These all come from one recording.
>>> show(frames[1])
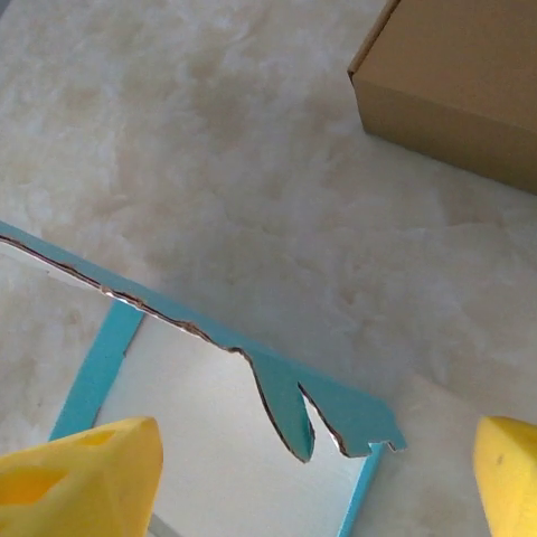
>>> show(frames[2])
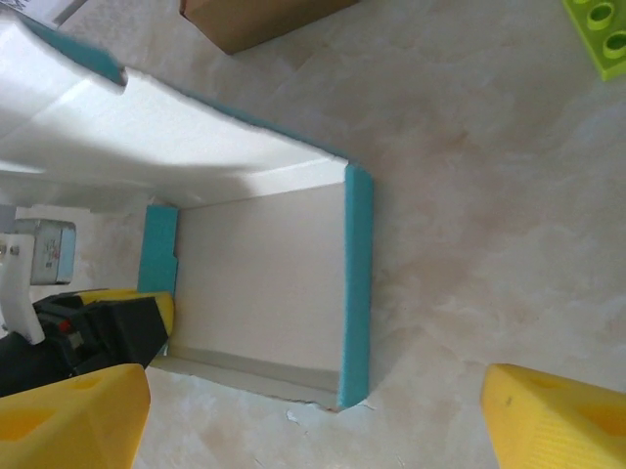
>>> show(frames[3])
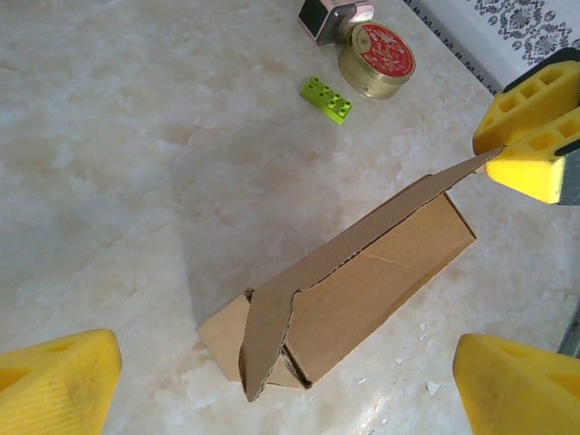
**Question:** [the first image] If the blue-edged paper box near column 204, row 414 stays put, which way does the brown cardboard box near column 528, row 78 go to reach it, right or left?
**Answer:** Left.

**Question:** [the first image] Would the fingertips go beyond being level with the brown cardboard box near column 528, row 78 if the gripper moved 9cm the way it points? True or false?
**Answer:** False.

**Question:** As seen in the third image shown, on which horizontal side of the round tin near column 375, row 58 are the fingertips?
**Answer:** Left.

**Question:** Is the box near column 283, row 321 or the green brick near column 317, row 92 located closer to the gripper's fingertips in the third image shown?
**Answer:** The box.

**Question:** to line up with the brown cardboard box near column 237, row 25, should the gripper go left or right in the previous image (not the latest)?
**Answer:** Left.

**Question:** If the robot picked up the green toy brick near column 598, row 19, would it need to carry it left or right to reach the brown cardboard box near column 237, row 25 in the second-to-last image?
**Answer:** Left.

